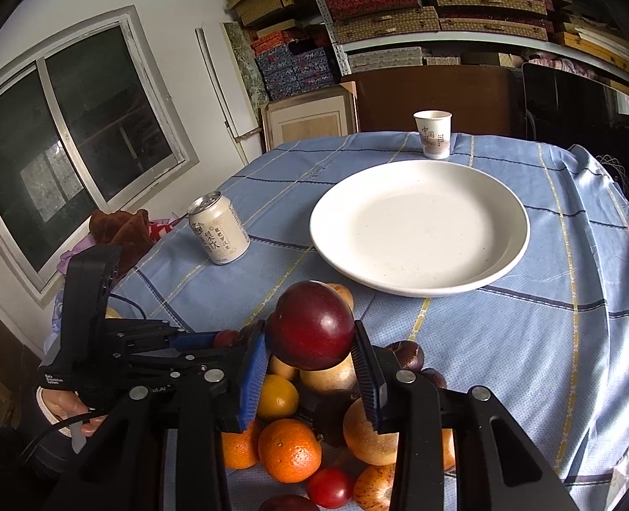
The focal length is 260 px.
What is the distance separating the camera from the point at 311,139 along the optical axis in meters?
0.697

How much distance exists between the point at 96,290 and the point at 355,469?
0.204 metres

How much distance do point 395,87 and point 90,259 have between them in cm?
135.4

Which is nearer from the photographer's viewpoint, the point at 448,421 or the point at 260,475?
the point at 448,421

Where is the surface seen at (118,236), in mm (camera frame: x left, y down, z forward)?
(600, -61, 626)

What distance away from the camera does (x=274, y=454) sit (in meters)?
0.119

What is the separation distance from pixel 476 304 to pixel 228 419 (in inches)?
8.61

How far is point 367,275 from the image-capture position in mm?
246

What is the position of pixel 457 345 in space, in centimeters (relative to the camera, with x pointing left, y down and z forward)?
(-11.6, 7.2, 17.7)

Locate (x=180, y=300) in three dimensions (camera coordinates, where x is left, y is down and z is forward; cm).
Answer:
(18.5, 6.1, 32.1)

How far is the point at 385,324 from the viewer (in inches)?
8.35

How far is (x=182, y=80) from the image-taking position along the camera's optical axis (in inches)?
41.92

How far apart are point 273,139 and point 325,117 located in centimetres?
40.9

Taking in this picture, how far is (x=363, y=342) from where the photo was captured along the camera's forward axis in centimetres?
9.9

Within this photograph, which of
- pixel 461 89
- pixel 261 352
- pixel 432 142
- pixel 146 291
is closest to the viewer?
pixel 261 352

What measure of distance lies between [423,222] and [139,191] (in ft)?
4.589

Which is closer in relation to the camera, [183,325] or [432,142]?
[183,325]

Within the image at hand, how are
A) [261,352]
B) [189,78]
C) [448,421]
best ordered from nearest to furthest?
[448,421] → [261,352] → [189,78]

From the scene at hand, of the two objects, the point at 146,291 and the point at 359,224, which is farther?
the point at 146,291

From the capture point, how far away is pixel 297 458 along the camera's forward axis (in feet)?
0.386

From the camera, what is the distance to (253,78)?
1.397 m

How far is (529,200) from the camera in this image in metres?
0.273

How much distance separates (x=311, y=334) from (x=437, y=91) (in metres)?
1.296
